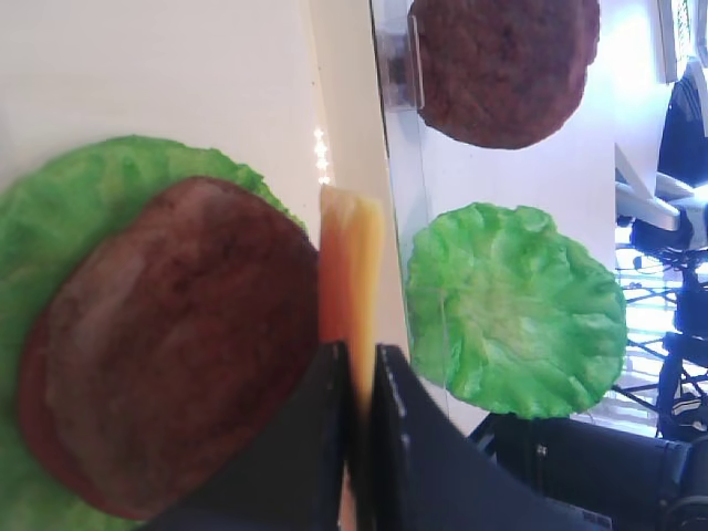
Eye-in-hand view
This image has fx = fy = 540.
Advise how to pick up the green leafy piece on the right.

Grip it gently by its ruffled edge so that it doesn't tear or crumple.

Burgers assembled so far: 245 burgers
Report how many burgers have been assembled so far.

So far, 245 burgers have been assembled.

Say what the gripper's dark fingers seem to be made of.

Black plastic or rubber

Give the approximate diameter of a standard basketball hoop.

About 46 cm (18 inches)

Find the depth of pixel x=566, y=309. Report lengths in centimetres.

26.2

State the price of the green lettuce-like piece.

Can't tell from the photo

